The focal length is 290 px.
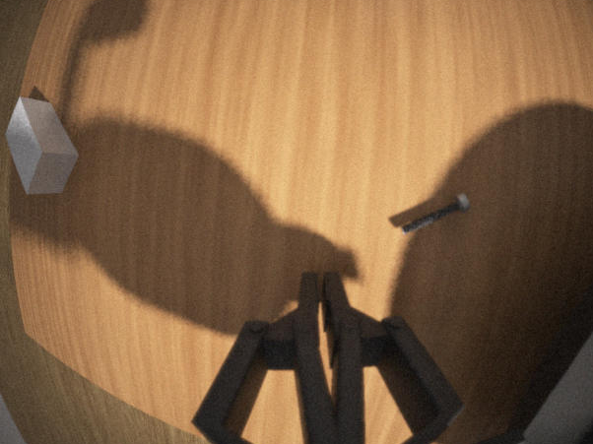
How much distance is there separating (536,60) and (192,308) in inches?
8.33

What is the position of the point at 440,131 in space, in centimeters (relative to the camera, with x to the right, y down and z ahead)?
(5.9, -3.7, 10.6)

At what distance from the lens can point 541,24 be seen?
0.085 meters

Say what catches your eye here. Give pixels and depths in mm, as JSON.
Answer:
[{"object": "block", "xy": [39, 147], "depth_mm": 119}, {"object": "bolt", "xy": [438, 214], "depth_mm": 105}]

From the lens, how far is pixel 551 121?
0.092 meters

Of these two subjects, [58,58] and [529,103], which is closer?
[529,103]

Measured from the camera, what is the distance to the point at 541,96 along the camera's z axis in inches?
3.63

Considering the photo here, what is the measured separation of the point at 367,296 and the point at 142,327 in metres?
0.128

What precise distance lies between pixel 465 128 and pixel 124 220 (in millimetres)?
174

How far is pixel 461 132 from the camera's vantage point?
104 mm

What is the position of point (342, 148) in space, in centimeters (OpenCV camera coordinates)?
(1.9, -3.0, 11.5)

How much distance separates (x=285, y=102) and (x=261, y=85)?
1.4cm

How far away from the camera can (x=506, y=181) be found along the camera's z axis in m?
0.101

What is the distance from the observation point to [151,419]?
1259 mm

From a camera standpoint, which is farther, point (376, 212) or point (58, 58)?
point (58, 58)

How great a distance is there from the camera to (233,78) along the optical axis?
12.2cm

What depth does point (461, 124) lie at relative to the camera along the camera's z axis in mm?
103

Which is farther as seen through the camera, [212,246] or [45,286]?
[45,286]
